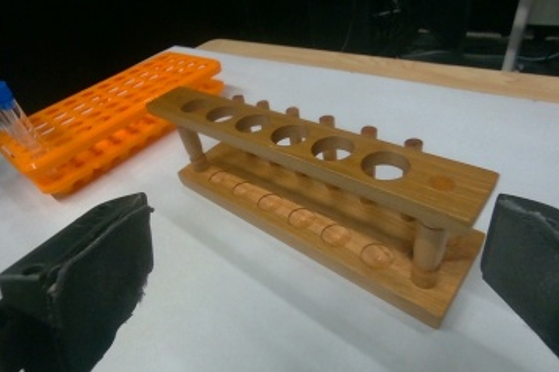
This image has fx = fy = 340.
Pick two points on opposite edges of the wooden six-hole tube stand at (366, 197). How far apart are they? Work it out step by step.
Physical size ~ 24.4 cm
Edge pixels: (168, 92), (474, 255)
Size in the image = sqrt((474 - 168)**2 + (255 - 92)**2) = 347 px
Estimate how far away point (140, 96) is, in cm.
37.9
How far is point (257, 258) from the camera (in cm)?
24.1
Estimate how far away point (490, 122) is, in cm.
31.1
